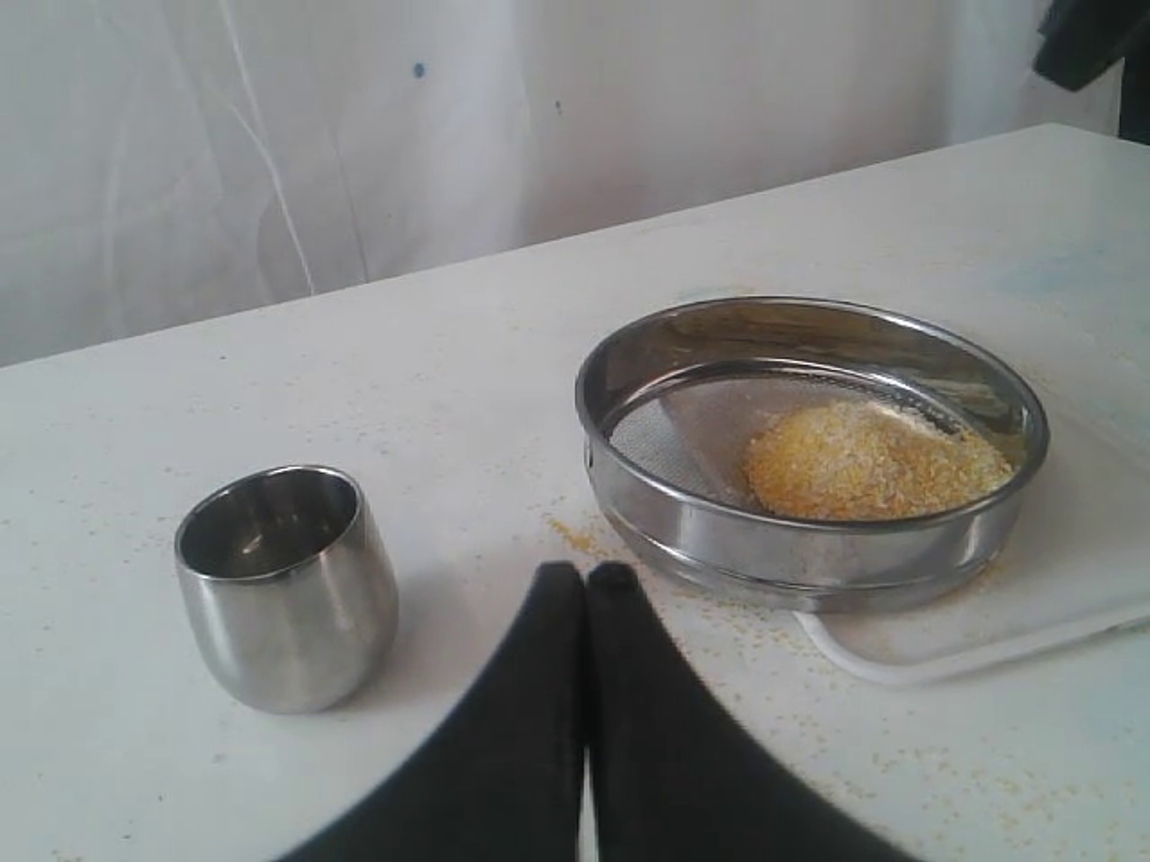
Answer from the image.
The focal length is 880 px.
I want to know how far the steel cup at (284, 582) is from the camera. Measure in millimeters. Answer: 306 millimeters
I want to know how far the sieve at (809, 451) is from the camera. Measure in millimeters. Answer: 450 millimeters
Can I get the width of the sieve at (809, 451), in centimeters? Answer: 18.0 centimeters
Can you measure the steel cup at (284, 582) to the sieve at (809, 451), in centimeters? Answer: 26.5 centimeters
